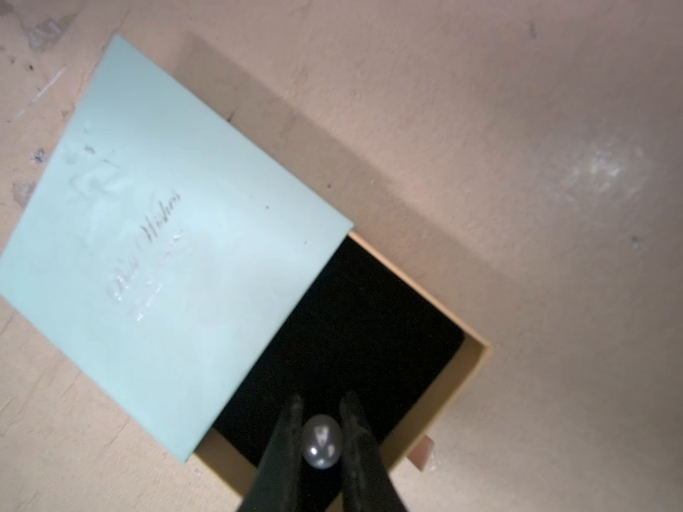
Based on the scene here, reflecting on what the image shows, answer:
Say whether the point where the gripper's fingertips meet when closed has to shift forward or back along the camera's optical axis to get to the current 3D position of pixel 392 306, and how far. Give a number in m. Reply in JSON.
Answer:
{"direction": "forward", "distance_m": 0.018}

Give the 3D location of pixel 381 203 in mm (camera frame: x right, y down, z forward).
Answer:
(16, -20, 118)

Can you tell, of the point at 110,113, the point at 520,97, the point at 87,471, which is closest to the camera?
the point at 110,113

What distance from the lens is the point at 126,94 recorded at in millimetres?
89

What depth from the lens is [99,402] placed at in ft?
0.433

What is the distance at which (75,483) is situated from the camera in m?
0.136

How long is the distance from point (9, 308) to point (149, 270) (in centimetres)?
11.3

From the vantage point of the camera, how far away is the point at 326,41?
115 mm

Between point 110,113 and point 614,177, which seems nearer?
point 110,113

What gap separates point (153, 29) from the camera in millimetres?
119

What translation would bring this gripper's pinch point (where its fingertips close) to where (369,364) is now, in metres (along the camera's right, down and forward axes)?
(0.017, -0.010, 0.020)

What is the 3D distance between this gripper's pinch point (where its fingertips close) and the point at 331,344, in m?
0.027

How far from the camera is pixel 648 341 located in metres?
0.116

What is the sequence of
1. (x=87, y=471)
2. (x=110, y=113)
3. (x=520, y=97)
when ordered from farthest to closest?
1. (x=87, y=471)
2. (x=520, y=97)
3. (x=110, y=113)

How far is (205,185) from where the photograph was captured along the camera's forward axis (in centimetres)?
9.0

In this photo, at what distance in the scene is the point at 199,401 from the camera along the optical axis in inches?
3.68

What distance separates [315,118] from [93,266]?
9.7 cm

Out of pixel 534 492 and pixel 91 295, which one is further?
pixel 534 492

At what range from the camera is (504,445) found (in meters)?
0.122

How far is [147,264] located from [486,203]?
4.95 inches

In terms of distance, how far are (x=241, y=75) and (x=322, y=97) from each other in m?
0.036

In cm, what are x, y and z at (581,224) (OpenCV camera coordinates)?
(8.9, -1.1, 11.5)

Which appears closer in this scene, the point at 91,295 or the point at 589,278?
the point at 91,295

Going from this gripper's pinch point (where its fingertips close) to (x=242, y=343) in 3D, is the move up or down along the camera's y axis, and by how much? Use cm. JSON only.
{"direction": "up", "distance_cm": 2.3}

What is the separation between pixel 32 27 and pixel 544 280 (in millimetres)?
247

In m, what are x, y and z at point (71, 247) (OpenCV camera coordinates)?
(-0.095, -0.003, 0.093)

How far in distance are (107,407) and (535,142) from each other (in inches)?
8.55
